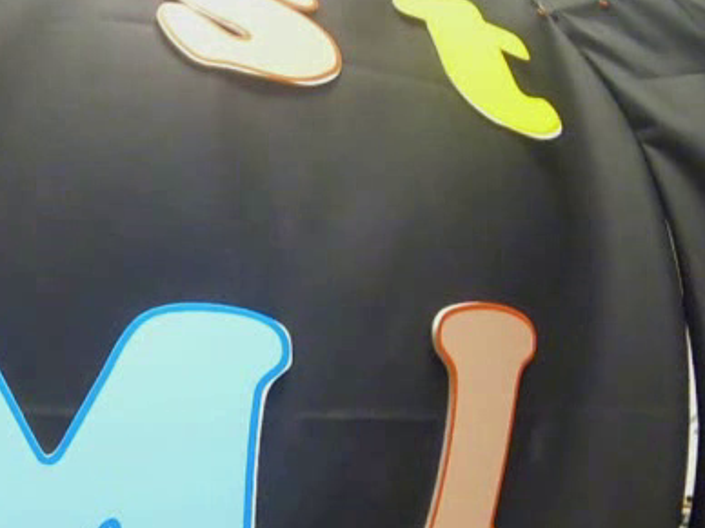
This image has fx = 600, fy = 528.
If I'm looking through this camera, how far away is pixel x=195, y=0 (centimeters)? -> Close to 50.6 cm.
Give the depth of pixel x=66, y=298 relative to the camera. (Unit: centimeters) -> It's about 34.0 cm away.
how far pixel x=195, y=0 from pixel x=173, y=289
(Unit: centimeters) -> I'd say 33.8 cm.
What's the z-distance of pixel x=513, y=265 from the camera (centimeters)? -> It's about 57.2 cm away.
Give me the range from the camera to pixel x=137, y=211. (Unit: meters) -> Looks like 0.388 m.
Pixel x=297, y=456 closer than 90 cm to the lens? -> yes
